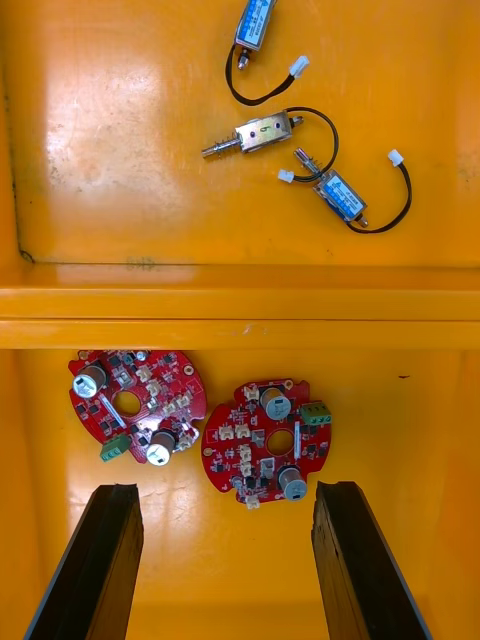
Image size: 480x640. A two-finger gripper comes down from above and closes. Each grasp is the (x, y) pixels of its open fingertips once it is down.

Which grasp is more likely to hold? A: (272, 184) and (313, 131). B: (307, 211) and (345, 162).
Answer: B

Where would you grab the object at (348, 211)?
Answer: [[307, 213], [348, 164]]

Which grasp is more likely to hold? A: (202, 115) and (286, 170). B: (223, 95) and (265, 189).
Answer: B

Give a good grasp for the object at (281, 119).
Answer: [[234, 109], [254, 172]]

